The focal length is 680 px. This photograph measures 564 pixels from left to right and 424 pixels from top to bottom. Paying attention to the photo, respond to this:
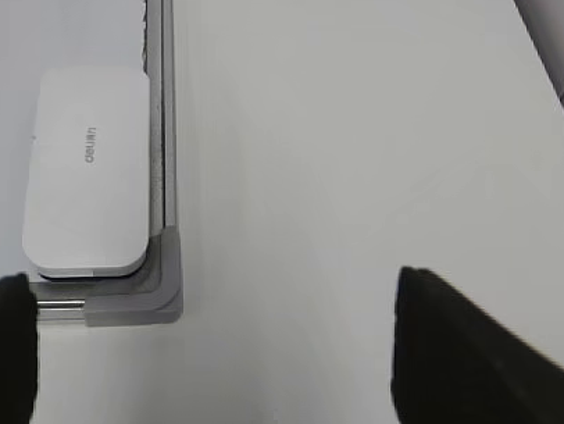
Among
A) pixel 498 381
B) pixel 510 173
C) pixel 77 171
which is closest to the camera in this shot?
pixel 498 381

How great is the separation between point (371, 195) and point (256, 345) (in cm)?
11.4

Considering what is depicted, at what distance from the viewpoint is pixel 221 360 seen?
32.5 cm

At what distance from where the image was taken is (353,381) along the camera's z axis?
33.0cm

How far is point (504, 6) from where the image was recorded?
50.5 centimetres

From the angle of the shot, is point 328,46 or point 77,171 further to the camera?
point 328,46

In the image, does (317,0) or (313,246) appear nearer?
(313,246)

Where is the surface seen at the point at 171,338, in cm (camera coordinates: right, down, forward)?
(-5.3, 6.1, 32.7)

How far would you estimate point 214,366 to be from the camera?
1.062ft

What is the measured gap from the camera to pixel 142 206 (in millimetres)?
330

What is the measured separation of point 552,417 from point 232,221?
29.5cm

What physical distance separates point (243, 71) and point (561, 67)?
221mm

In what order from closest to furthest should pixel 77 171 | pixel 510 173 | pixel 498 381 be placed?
pixel 498 381
pixel 77 171
pixel 510 173

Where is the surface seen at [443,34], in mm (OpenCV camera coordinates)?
(111, -123, 480)

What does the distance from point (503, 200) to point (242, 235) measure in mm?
152

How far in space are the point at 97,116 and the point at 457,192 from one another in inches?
8.19

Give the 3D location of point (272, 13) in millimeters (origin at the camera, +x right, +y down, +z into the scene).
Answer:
(-6, -138, 468)

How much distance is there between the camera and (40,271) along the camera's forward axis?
1.002 feet

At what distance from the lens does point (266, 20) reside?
46.4 centimetres

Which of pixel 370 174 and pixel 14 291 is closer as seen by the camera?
pixel 14 291

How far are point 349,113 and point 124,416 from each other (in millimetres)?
224

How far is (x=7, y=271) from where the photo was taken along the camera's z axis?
32.6 centimetres

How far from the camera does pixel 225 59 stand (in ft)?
1.434
